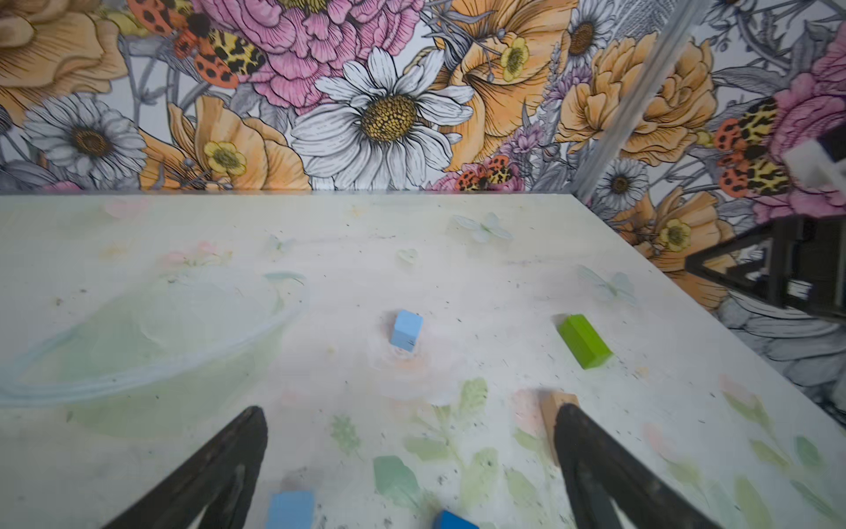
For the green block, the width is 4.0cm.
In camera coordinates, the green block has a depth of 38.8cm.
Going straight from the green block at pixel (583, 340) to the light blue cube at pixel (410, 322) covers 23.2cm.
